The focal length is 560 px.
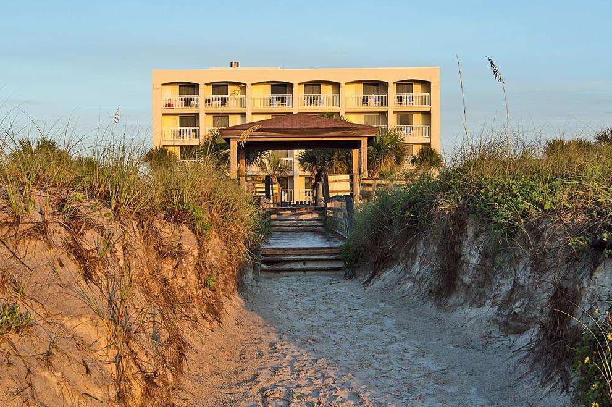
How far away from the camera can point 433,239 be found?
730 cm

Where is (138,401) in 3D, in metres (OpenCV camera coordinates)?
(-1.07, 1.27, 3.54)

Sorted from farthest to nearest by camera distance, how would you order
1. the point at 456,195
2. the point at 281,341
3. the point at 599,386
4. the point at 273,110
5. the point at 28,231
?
the point at 273,110
the point at 456,195
the point at 281,341
the point at 28,231
the point at 599,386

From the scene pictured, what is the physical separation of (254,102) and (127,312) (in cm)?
3865

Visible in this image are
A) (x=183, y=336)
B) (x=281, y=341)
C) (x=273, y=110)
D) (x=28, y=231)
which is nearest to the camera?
(x=28, y=231)

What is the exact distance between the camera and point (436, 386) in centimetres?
444

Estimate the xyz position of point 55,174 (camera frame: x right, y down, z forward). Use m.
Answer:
(-2.13, -0.25, 4.74)

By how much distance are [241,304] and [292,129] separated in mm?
9344

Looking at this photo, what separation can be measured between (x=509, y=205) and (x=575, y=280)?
4.81 feet

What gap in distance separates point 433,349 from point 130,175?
11.1 ft

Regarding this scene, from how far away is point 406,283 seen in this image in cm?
776

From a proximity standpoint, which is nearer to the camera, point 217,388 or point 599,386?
point 599,386

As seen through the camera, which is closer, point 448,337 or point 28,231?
point 28,231

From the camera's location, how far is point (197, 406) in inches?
155

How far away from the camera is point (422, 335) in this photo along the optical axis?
5.96 metres

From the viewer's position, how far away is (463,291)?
6360 mm

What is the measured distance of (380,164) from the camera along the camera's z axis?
25.9 m

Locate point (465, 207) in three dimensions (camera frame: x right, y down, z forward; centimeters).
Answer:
(188, 4, 662)

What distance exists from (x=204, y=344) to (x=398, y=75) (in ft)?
128

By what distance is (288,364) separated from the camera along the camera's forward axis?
4.98 metres

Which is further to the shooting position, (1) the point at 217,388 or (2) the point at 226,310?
(2) the point at 226,310

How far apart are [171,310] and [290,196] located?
37.3 metres

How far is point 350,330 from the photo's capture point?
20.4 feet
